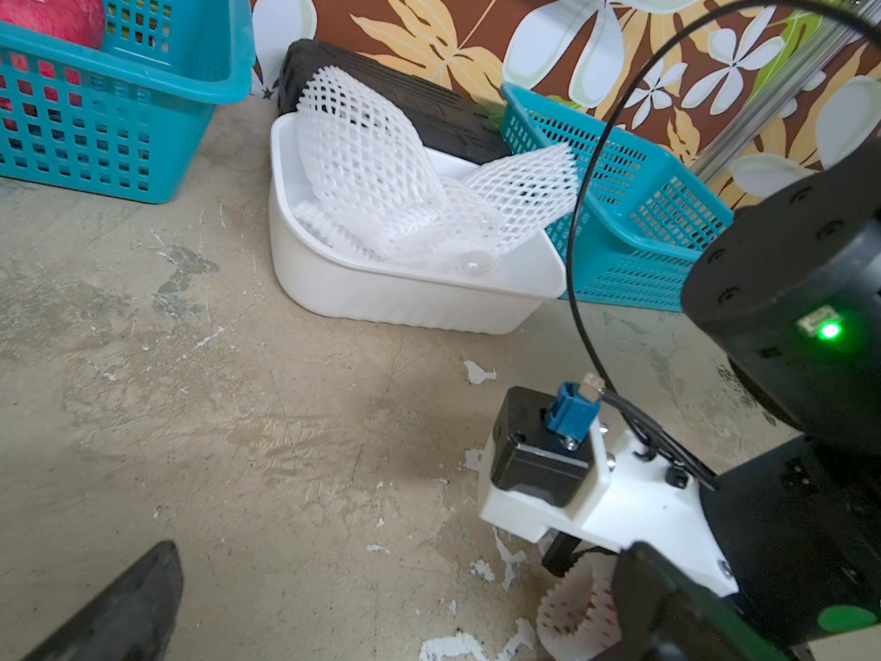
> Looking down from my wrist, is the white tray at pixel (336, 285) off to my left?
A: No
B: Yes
B: Yes
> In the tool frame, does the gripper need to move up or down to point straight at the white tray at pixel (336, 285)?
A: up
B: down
B: down
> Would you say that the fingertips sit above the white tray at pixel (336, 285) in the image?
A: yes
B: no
B: no
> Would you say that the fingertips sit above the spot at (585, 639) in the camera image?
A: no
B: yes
B: yes
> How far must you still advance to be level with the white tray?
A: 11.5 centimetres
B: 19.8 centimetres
B: 19.8 centimetres
